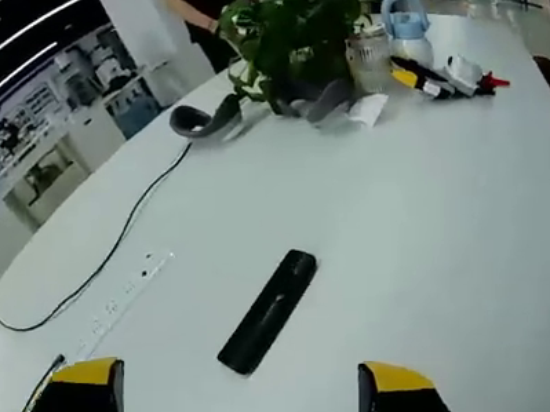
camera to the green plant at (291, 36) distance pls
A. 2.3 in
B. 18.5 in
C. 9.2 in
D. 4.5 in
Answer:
B
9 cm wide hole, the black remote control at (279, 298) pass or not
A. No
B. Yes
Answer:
B
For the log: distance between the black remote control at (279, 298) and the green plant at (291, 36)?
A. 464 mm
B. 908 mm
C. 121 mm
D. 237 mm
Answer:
A
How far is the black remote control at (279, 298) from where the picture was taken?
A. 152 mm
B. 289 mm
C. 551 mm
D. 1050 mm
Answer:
B
